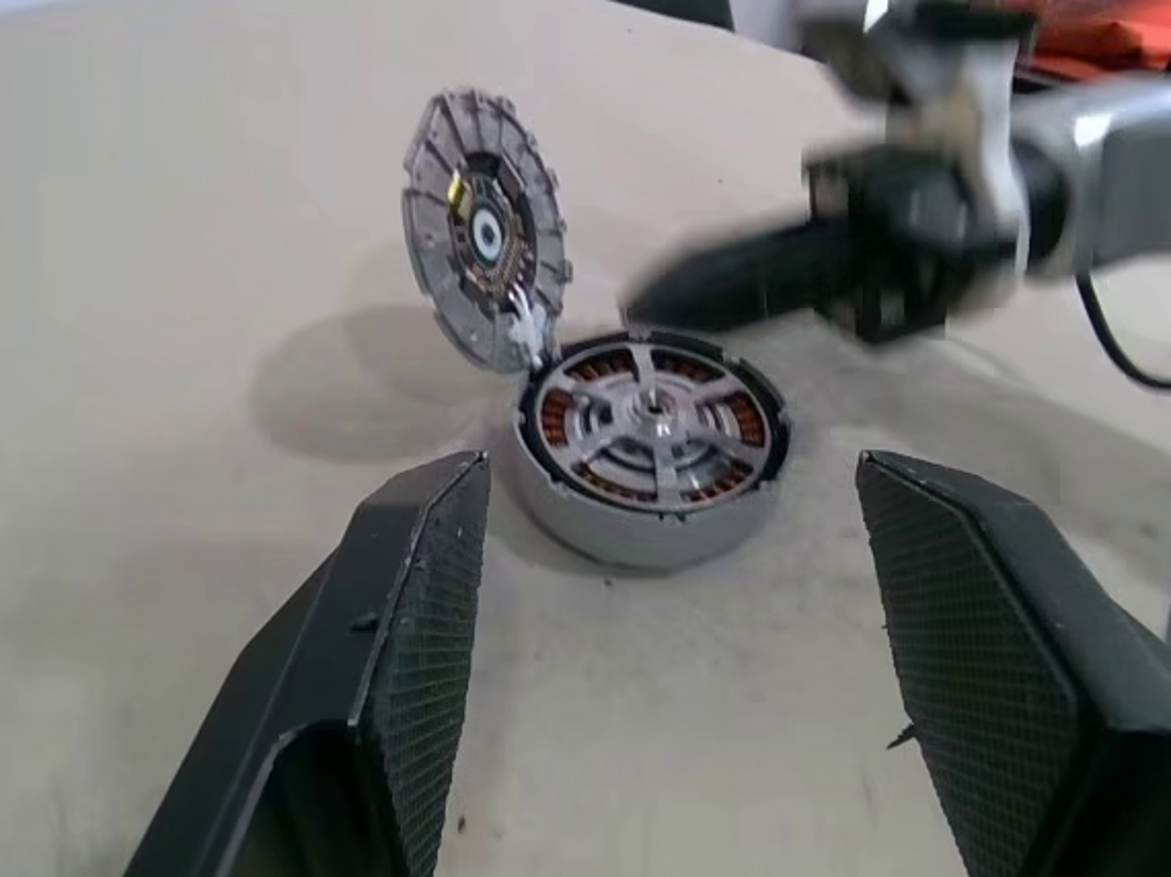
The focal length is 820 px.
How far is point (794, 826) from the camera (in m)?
0.189
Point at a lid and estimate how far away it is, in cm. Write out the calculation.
Location: (483, 226)
Opposite edges: (458, 90), (512, 373)
Size in the image = sqrt((512 - 458)^2 + (373 - 90)^2) = 288 px
Physical size ≈ 8.1 cm
Distance = focal length * physical size / size in the image = 820 * 8.1 / 288 = 23.1 cm
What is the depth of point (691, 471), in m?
0.247
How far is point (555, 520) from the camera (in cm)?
24.3
